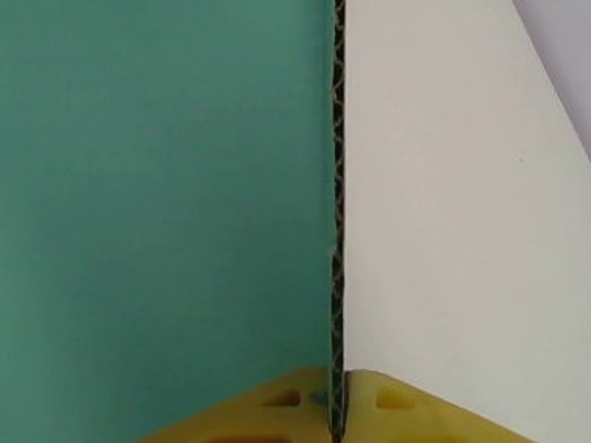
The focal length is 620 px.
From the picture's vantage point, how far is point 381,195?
30.5 cm

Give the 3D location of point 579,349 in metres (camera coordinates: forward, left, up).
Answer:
(0.383, -0.180, -0.081)

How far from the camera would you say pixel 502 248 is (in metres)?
0.361

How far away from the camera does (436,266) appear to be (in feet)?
1.040

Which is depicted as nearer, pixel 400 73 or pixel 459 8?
pixel 400 73

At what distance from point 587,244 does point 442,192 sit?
0.164 meters

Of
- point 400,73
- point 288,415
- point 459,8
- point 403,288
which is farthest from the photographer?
point 459,8

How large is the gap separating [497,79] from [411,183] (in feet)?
0.501

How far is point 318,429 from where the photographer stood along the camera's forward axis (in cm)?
7.4

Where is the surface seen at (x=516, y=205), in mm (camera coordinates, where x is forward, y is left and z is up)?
(387, -143, 11)

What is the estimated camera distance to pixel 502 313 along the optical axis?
0.342 m

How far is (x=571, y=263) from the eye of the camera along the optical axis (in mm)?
412

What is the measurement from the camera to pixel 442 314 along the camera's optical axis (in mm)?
309

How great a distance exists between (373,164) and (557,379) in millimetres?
174

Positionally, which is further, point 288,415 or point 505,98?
point 505,98

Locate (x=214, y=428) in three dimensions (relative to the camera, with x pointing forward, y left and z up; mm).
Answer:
(76, 10, -25)

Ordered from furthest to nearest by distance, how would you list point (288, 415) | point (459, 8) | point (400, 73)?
point (459, 8) > point (400, 73) > point (288, 415)

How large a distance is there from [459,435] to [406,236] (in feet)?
0.787

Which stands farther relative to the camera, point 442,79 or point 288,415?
point 442,79

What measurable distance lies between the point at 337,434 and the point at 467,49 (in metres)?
0.380

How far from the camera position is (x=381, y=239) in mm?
296

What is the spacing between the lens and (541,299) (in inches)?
14.66

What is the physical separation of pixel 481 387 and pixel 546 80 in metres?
0.280
